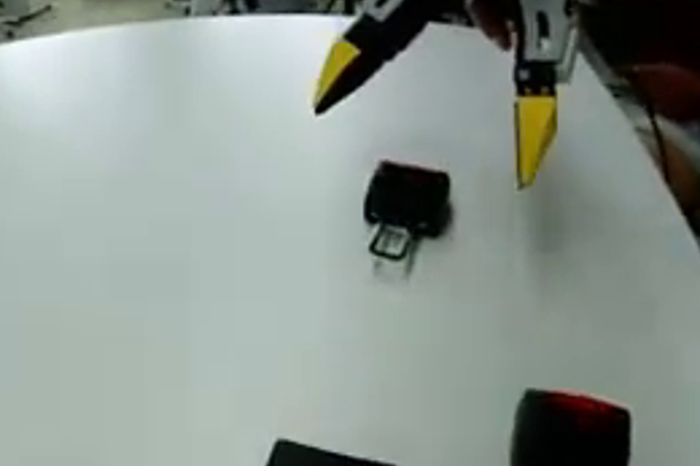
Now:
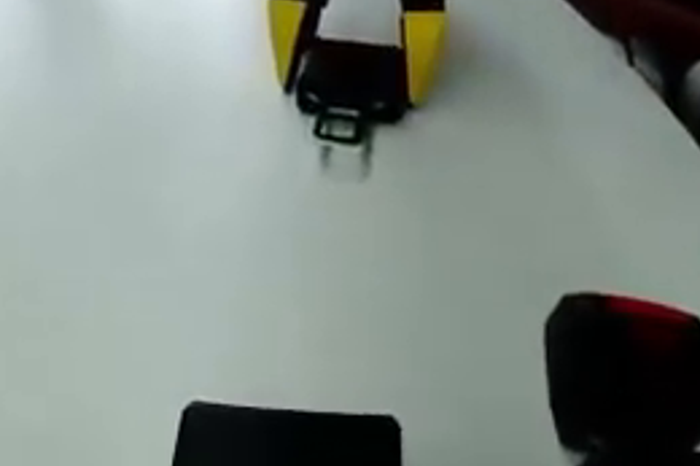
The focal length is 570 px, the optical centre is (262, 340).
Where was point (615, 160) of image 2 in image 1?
[620, 267]
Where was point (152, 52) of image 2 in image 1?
[250, 145]
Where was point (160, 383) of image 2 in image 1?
[242, 422]
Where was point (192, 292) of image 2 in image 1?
[270, 359]
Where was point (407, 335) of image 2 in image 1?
[419, 405]
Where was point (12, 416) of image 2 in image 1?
[135, 434]
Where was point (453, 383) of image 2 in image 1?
[446, 442]
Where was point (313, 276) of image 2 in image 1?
[358, 355]
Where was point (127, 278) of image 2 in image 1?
[224, 344]
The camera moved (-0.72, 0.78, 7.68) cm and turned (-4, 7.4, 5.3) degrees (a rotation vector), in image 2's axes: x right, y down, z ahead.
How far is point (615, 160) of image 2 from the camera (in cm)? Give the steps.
In image 1: (620, 267)
Lens distortion: too large to triangulate
Depth ≈ 23.9 cm
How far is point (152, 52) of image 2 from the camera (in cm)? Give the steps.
In image 1: (250, 145)
Lens distortion: too large to triangulate
Depth ≈ 31.2 cm
